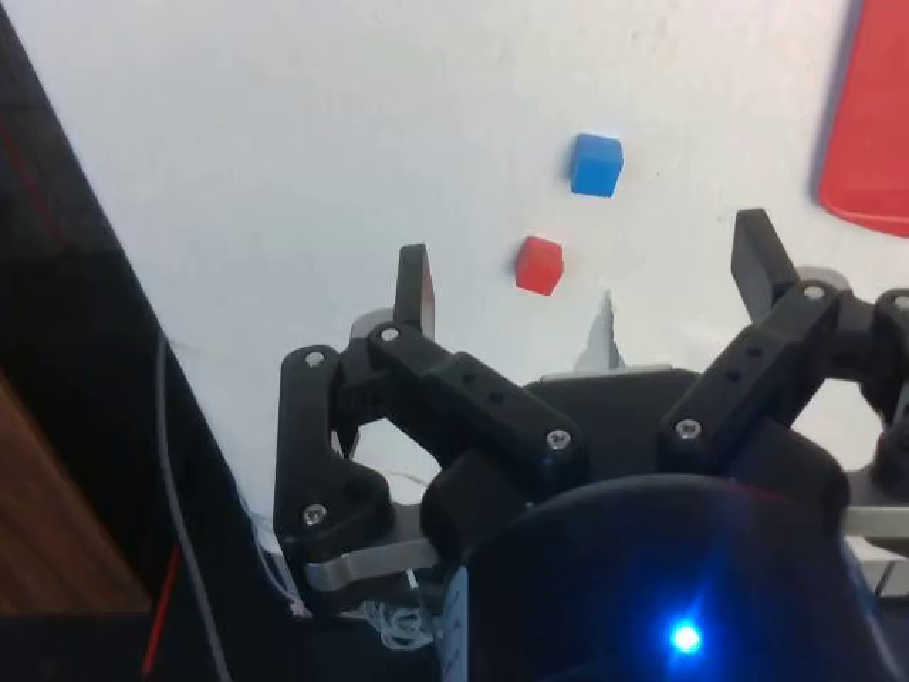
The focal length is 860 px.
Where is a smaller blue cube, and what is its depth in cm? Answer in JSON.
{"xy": [597, 162], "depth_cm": 57.7}
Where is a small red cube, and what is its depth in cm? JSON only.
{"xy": [539, 264], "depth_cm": 63.8}
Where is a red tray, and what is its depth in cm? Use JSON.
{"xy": [874, 128], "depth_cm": 57.3}
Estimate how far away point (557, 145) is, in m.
0.601
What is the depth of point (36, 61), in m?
0.567
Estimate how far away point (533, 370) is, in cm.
76.5
